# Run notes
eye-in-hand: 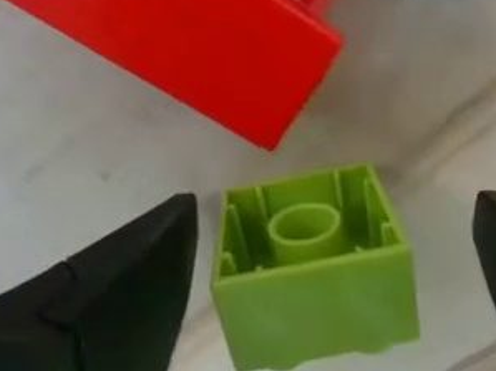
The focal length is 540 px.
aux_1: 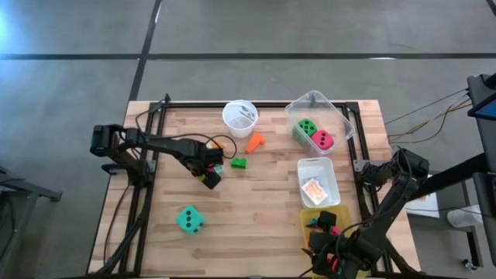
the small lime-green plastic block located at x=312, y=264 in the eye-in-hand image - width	3 centimeters
